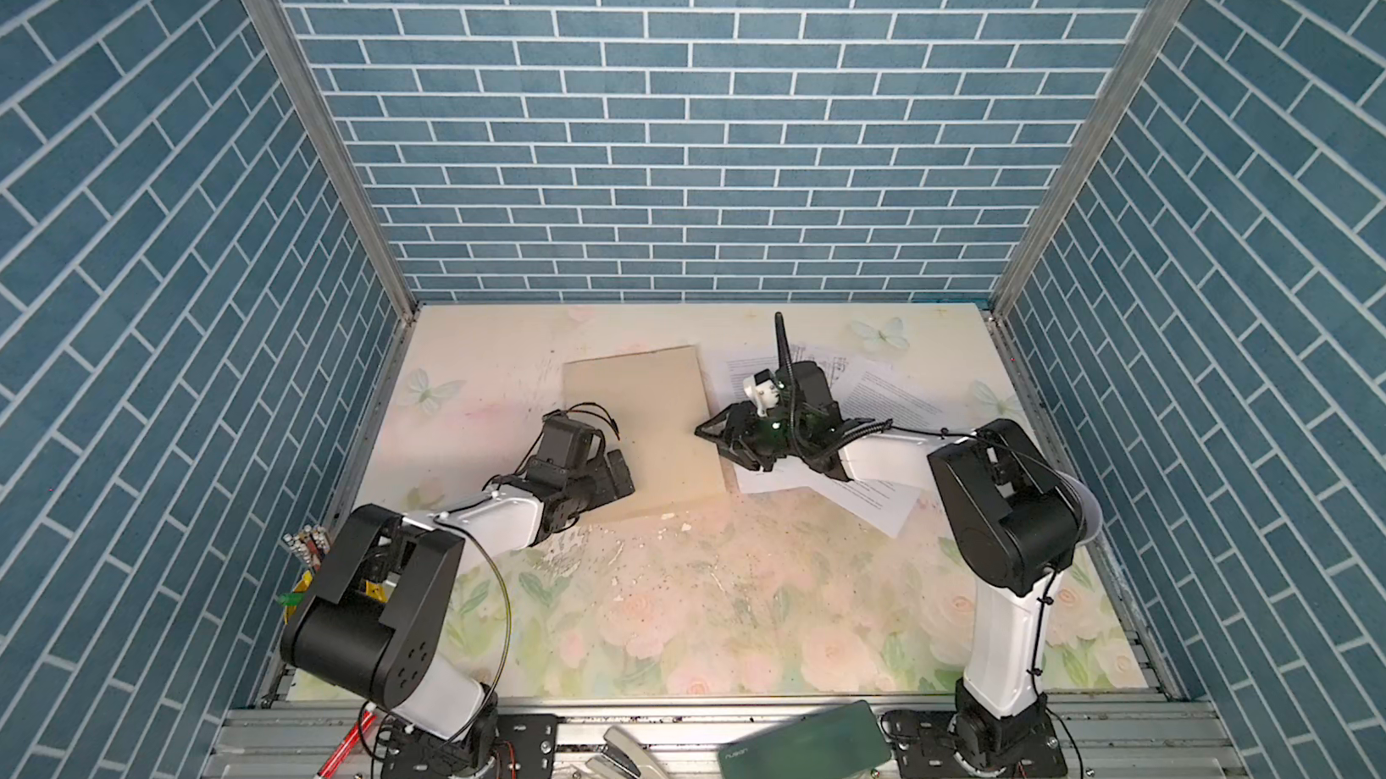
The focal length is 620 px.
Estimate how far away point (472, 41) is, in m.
0.89
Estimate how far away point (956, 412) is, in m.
1.09
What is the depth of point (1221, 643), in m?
0.77
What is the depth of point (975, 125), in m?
0.99
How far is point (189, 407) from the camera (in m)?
0.72
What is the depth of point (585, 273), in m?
1.24
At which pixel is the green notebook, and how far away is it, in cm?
(781, 764), 73.8 cm
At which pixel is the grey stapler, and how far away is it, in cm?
(623, 762), 72.4 cm
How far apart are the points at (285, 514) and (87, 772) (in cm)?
34.8
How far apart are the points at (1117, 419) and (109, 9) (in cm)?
135.6
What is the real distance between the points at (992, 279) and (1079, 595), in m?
0.62
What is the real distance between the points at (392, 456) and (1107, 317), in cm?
116.4
